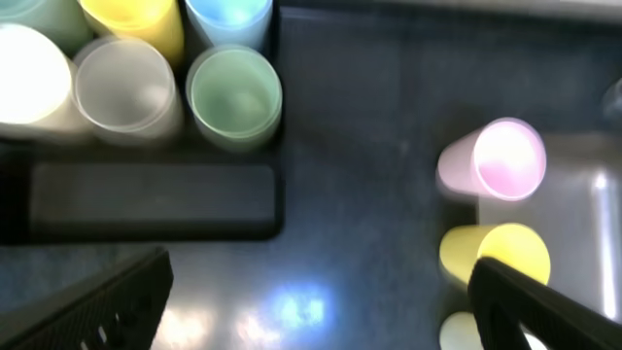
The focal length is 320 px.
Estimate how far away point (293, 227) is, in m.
0.34
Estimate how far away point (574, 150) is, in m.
0.41
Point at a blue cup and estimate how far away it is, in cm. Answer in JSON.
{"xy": [228, 15], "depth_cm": 27.2}
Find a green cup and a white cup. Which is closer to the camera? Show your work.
Green cup: pixel (234, 96), depth ≈ 28.2 cm
White cup: pixel (462, 333), depth ≈ 33.4 cm
Compare the depths: 28.2 < 33.4
Closer: green cup
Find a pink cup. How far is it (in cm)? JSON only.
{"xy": [501, 160], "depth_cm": 31.7}
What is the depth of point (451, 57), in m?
0.39
